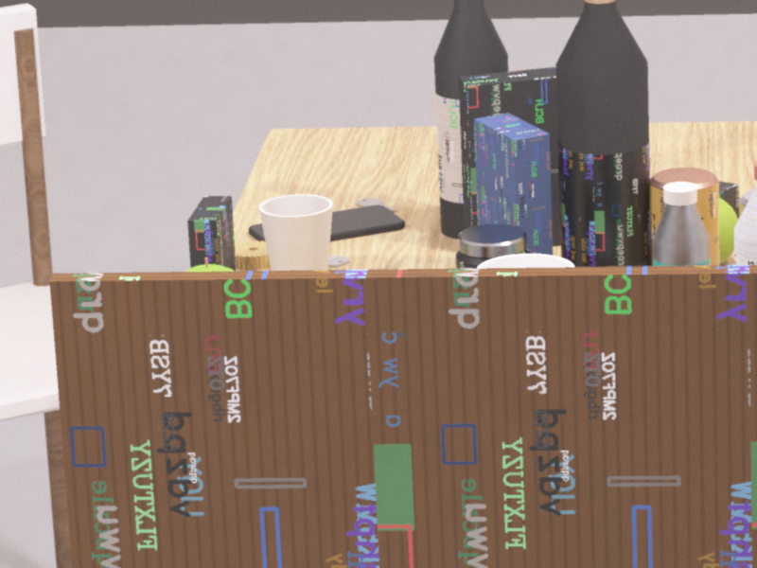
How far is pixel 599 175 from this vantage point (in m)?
3.23

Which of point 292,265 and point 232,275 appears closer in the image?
point 232,275

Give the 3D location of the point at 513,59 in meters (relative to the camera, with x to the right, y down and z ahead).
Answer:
(0.295, -0.492, 7.438)

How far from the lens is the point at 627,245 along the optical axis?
325.9 centimetres

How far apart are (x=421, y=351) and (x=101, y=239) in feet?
12.15

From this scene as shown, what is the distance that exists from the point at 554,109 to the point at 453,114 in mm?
108

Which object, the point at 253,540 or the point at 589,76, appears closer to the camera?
the point at 253,540

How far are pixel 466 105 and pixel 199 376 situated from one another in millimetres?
773

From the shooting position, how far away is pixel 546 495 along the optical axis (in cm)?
271.5

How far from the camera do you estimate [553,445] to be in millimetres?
2700

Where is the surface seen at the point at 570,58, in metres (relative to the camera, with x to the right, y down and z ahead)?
(0.182, -0.214, 3.218)

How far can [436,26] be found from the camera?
7733 millimetres

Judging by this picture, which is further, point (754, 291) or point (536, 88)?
point (536, 88)

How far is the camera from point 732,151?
3.75 meters

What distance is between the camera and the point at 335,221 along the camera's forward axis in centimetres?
354.6

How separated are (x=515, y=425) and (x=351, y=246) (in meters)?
0.82

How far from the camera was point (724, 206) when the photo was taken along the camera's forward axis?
335.5cm
